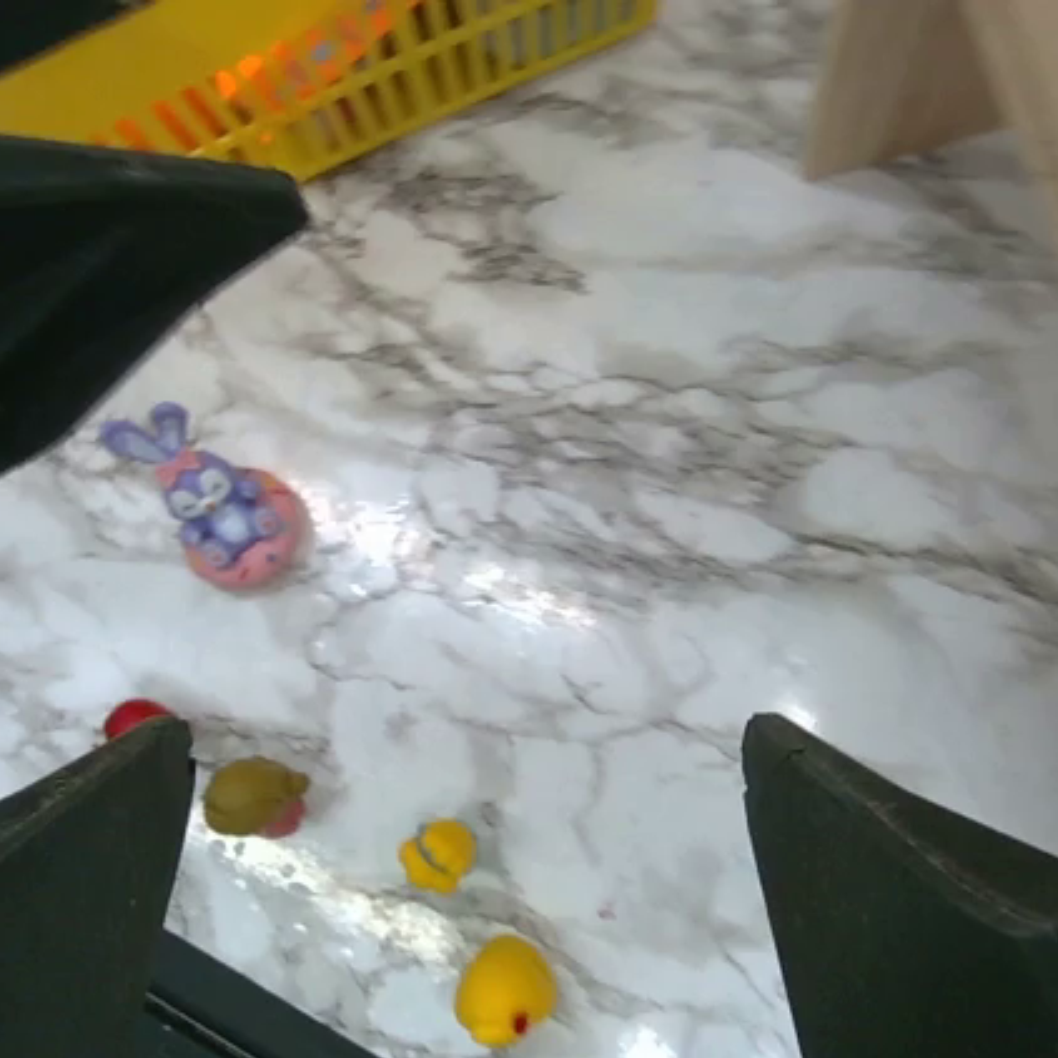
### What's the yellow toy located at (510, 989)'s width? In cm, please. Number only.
4.2

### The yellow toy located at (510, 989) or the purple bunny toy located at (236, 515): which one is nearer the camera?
yellow toy

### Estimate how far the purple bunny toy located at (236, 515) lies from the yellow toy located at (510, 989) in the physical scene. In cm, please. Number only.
25.3

